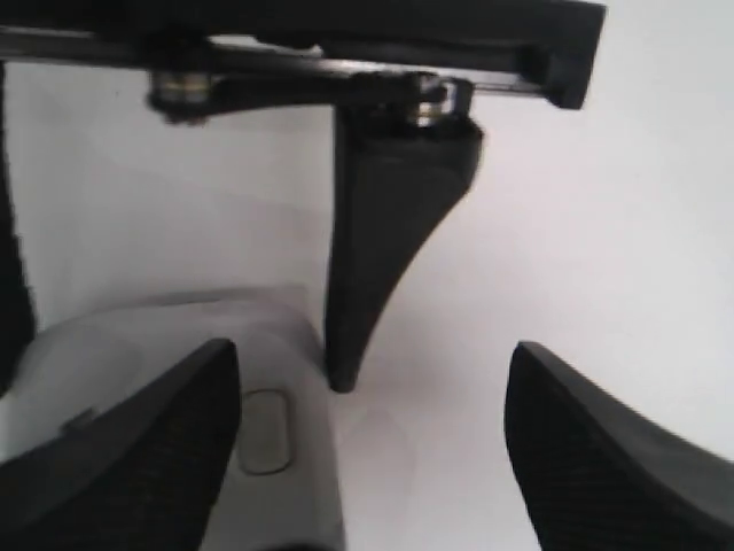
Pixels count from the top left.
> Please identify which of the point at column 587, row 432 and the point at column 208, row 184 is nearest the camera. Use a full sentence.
Comparing the point at column 587, row 432 and the point at column 208, row 184, the smaller distance from the camera belongs to the point at column 587, row 432.
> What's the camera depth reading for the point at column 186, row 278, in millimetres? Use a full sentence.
The point at column 186, row 278 sits 169 mm from the camera.
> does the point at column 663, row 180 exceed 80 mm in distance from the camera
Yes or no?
Yes.
